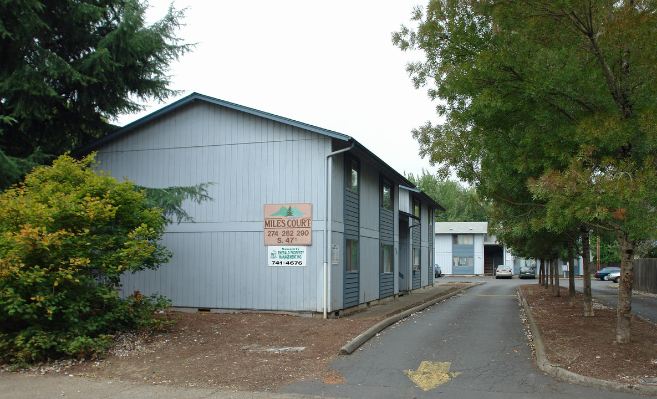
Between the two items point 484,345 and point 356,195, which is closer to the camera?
point 484,345

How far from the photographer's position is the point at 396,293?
72.7 ft

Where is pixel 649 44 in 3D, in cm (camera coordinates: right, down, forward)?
(529, -256, 823)

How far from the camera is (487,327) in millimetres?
13227

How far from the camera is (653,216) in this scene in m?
7.60

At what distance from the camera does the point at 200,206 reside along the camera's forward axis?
1544 centimetres

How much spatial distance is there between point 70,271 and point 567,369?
27.8 feet

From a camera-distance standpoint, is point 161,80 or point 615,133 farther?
point 161,80

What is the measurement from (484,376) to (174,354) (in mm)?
5609

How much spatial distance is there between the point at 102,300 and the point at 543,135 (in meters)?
9.01

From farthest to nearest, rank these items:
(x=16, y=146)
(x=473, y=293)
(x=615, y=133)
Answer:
1. (x=473, y=293)
2. (x=16, y=146)
3. (x=615, y=133)

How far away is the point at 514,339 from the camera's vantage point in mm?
11383

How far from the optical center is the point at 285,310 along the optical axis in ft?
46.9

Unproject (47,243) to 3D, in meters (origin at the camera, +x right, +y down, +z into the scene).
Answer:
(-4.74, 0.74, 8.44)

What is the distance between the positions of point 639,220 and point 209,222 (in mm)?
11400

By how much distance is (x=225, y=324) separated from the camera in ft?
41.6

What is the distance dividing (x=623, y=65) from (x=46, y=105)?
47.3 feet

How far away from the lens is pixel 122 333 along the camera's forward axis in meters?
10.3

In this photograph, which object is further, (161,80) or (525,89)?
(161,80)

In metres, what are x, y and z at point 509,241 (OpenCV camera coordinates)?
(8.77, 2.03, 24.22)

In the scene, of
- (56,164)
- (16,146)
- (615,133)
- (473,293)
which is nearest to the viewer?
(615,133)

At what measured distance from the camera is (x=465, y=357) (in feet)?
31.0

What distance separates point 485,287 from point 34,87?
29.7 meters
